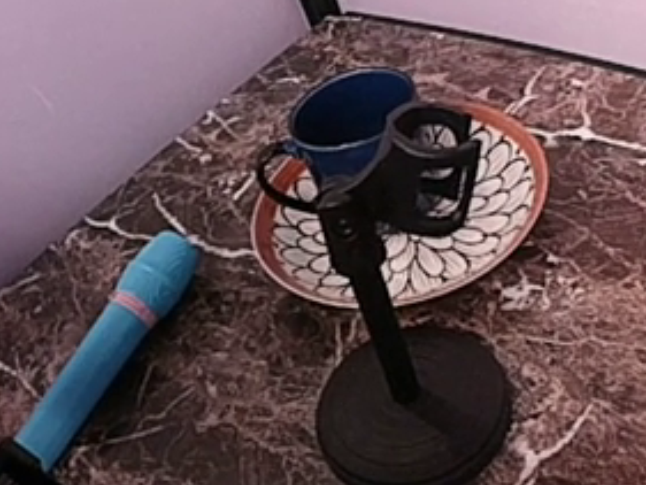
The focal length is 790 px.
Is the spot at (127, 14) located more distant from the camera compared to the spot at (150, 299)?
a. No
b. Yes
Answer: b. Yes
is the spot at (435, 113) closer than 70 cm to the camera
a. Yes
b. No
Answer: a. Yes
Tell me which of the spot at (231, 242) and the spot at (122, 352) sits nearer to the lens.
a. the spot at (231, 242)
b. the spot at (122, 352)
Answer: b. the spot at (122, 352)
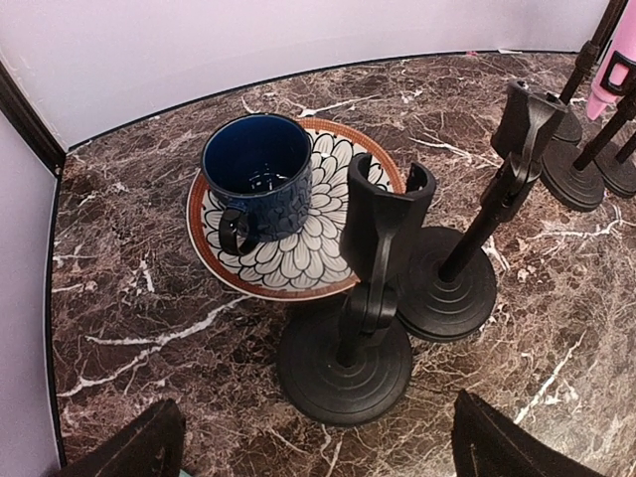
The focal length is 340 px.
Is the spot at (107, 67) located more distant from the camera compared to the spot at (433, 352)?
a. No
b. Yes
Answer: b. Yes
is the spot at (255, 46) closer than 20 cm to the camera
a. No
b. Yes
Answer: a. No
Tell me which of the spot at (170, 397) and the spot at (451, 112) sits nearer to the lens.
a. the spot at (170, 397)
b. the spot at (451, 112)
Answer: a. the spot at (170, 397)
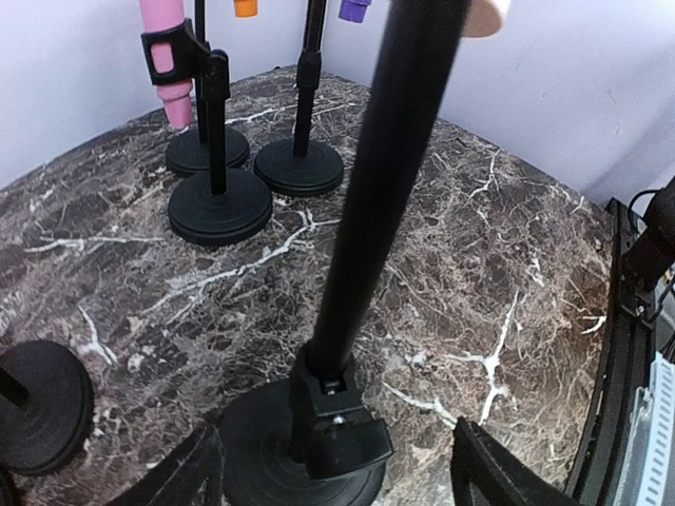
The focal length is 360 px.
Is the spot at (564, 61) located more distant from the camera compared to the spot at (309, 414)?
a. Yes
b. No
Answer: a. Yes
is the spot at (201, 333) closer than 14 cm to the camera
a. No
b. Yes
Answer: a. No
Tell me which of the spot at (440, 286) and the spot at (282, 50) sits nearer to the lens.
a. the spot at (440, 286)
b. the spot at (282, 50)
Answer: a. the spot at (440, 286)
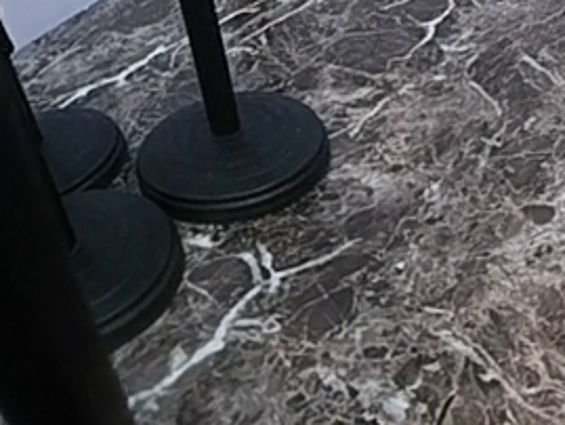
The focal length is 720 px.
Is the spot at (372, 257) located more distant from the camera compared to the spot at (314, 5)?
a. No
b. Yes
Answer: a. No
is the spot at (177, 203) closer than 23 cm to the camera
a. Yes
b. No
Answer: b. No
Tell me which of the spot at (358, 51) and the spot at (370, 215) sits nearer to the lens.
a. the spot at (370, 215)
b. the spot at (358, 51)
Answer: a. the spot at (370, 215)
